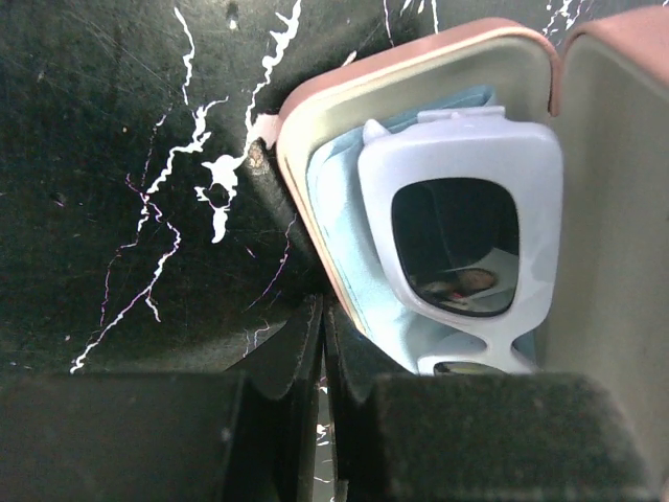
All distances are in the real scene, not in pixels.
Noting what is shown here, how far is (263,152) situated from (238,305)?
5.3cm

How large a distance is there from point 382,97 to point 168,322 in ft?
0.301

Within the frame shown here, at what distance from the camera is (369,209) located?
0.361 ft

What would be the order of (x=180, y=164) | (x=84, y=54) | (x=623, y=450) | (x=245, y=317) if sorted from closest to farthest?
1. (x=623, y=450)
2. (x=84, y=54)
3. (x=180, y=164)
4. (x=245, y=317)

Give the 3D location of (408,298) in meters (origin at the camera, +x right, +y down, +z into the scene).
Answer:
(0.026, 0.014, 0.130)

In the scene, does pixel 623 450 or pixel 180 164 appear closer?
pixel 623 450

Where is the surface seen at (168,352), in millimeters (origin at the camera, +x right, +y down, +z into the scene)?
(-52, 33, 135)

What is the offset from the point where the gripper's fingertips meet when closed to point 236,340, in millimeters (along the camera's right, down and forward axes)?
(-30, 12, -5)

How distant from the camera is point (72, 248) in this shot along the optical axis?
10.4 cm

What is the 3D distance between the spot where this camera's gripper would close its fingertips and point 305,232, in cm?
3.1

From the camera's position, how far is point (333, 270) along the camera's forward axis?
0.128 meters

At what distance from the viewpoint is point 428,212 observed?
124 millimetres

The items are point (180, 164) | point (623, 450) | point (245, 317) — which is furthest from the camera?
point (245, 317)

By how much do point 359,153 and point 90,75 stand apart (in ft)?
0.207

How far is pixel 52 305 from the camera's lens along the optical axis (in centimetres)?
11.0

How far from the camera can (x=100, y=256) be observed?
0.354ft

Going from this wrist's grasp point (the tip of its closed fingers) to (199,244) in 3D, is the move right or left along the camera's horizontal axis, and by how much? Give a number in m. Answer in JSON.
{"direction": "left", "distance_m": 0.035}

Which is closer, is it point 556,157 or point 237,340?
point 556,157

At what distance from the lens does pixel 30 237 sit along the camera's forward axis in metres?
0.098

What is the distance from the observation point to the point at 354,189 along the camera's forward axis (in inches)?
4.43

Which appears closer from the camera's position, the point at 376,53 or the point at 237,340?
the point at 376,53

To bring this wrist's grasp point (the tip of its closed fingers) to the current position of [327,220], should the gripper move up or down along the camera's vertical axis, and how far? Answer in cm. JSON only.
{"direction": "up", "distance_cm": 2.8}

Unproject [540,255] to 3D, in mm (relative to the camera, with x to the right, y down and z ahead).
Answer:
(56, 0, 107)

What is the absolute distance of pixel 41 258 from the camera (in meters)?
0.102

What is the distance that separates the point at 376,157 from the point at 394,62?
0.023m

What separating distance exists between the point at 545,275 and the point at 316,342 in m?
0.065

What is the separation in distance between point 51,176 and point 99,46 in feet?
0.102
